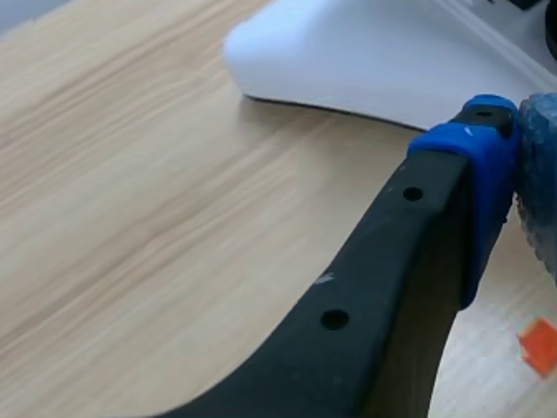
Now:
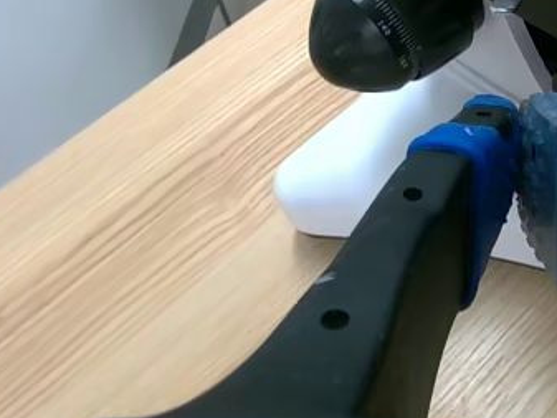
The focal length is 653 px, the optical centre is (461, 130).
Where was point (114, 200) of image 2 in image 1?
[85, 63]
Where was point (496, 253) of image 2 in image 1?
[409, 119]
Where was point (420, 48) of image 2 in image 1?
out of view
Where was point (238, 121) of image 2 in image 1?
[205, 7]
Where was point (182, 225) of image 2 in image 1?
[143, 87]
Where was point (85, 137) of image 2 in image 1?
[65, 11]
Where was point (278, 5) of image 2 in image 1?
out of view
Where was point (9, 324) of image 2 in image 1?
out of view
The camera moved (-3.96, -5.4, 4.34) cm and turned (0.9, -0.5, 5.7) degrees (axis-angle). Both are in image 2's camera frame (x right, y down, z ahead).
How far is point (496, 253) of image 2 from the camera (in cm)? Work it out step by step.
Same point in image 1: (409, 119)
Lens distortion: small
Without the rotation = (409, 119) rotated by (-0.9, 0.5, -5.7) degrees = (414, 134)
Parallax in y = 134 - 253 = -119 px
Pixels from centre = 134 - 130 = 4 px
Depth = (focal length * move down - pixels from centre * move ahead) / parallax = (653 * (-5.4) - 4 * 4.34) / (-119) = (-3526.2 - 17.36) / (-119) = -3543.56 / (-119) = 29.8 cm
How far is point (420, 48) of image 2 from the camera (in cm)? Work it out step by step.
Same point in image 1: out of view, so can't triangulate
Depth: about 23.1 cm
